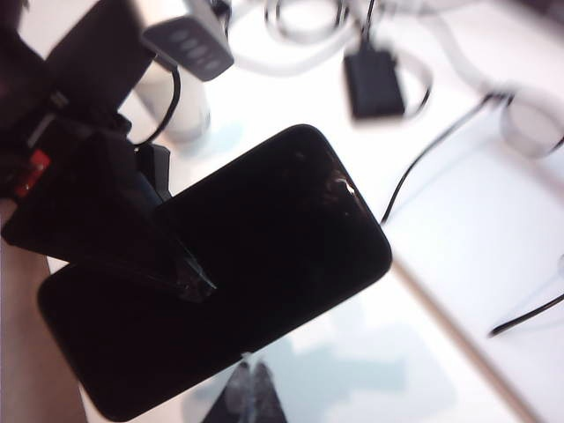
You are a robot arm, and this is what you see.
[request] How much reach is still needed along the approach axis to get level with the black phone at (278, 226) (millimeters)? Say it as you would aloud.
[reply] seventy-two millimetres
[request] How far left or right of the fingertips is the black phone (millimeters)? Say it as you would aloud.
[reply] four millimetres to the right
